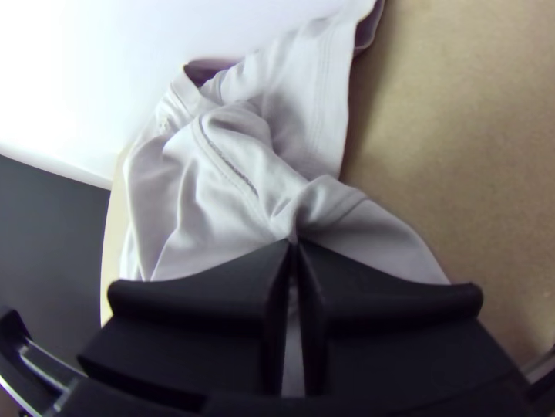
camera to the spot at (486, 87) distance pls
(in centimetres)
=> 6.9 cm.
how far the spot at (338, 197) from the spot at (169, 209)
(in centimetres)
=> 11.9 cm.
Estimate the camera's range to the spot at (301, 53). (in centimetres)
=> 11.5 cm.
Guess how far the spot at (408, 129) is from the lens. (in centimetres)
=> 9.2 cm.
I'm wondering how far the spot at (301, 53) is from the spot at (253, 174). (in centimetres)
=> 6.6 cm.
